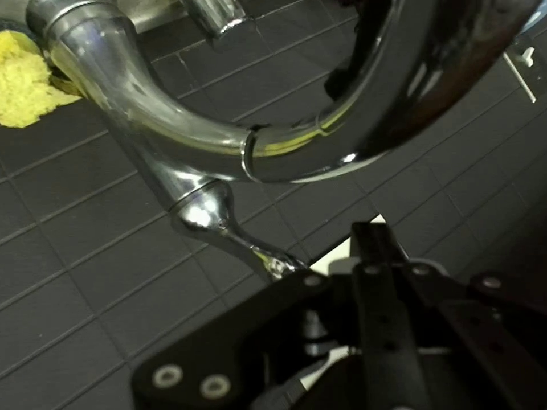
the depth at the spot at x=82, y=82 (meters)?
Answer:
0.280
the depth at the spot at x=112, y=121 (meters)?
Answer:
0.280
the depth at the spot at x=137, y=287 (meters)?
Answer:
0.389
the depth at the spot at x=158, y=83 (meters)?
Answer:
0.282
the depth at the spot at x=61, y=273 (meters)?
Answer:
0.374
the depth at the spot at x=473, y=251 (meters)?
Answer:
0.503
